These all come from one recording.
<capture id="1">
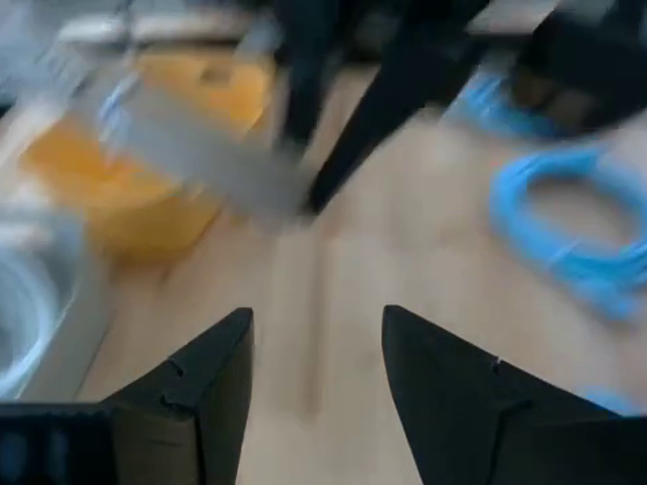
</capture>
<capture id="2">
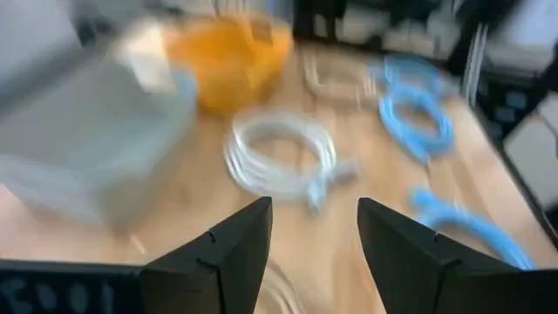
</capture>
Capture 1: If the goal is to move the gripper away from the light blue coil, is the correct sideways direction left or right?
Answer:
Left.
